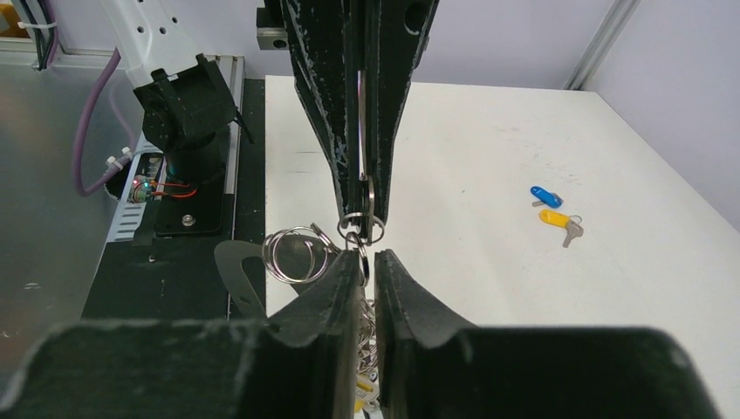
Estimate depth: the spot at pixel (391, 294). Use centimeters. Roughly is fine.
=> Roughly 10 centimeters.
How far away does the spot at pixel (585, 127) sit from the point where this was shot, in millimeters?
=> Maybe 713 millimeters.
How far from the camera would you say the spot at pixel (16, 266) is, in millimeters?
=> 369 millimeters or so.
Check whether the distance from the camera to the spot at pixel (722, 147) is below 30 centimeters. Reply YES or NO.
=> NO
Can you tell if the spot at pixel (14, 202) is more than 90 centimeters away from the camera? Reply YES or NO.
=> NO
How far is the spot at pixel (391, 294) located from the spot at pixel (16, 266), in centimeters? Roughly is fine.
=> Around 45 centimeters.
